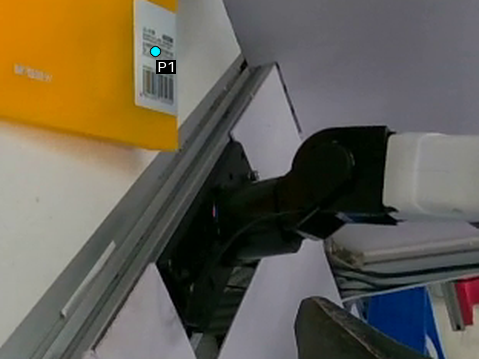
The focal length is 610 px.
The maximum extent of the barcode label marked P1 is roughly 78 mm.
